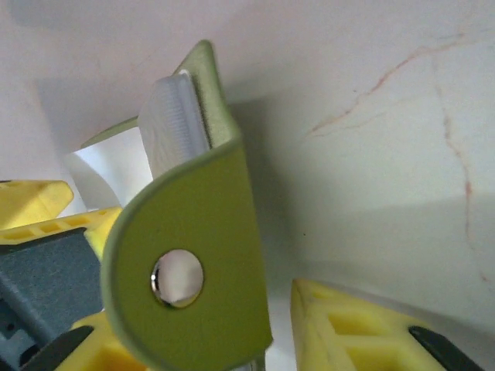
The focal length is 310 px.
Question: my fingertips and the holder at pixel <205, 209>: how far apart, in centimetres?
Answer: 4.2 cm

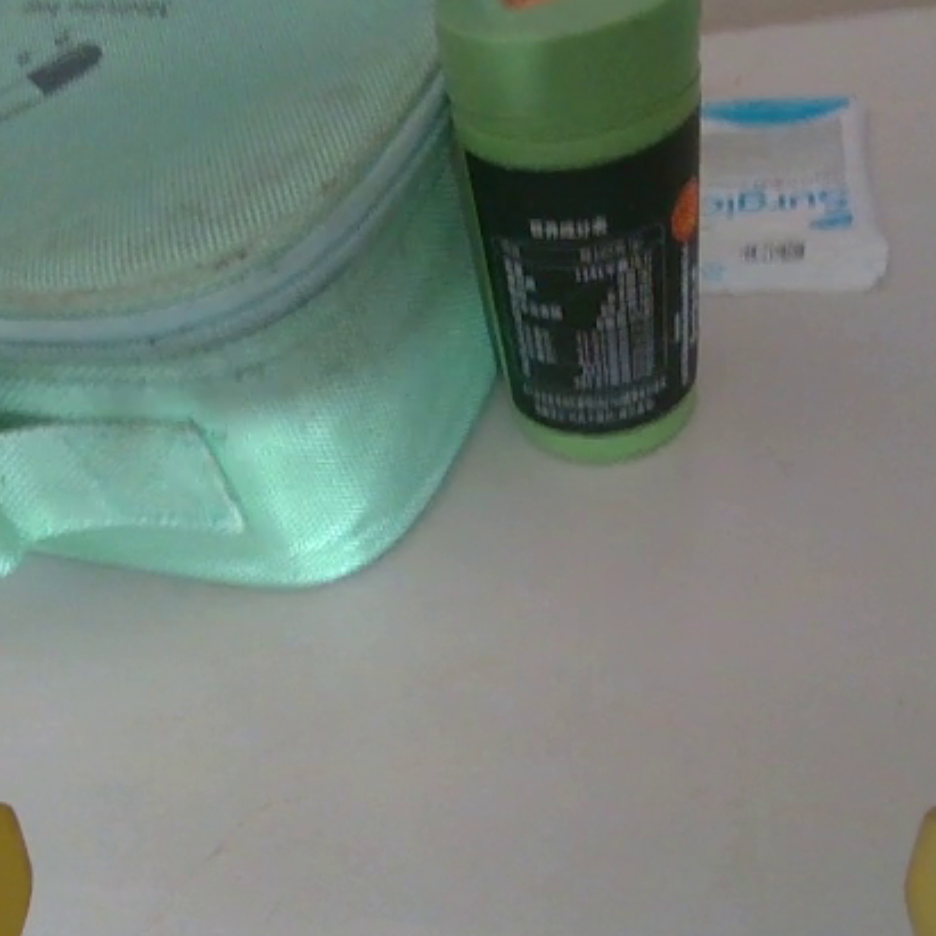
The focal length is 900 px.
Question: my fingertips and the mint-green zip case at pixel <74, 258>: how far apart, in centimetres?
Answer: 13.2 cm

